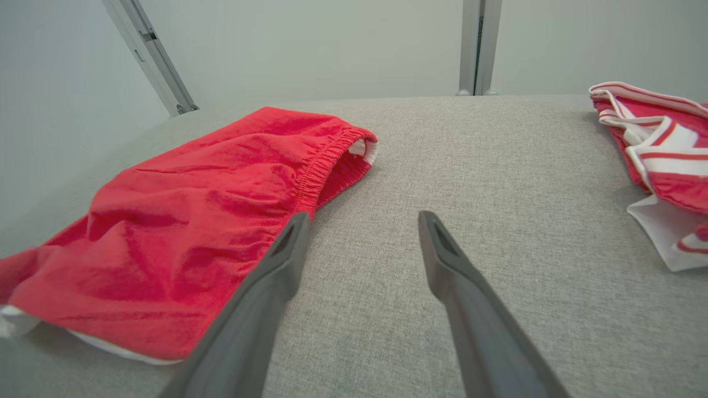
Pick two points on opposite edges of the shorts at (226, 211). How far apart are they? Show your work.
Physical span: about 22.9 cm
Edge pixels: (65, 328), (349, 123)
Span in pixels = sqrt((349 - 65)^2 + (328 - 123)^2) = 350 px
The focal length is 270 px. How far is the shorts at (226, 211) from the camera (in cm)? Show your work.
Depth = focal length * physical span / span in pixels = 270 * 22.9 / 350 = 17.7 cm
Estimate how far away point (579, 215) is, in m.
0.180
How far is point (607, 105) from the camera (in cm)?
24.4
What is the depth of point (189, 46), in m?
0.880
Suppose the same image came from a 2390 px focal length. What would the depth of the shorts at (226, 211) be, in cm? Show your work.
Depth = focal length * physical span / span in pixels = 2390 * 22.9 / 350 = 156.4 cm
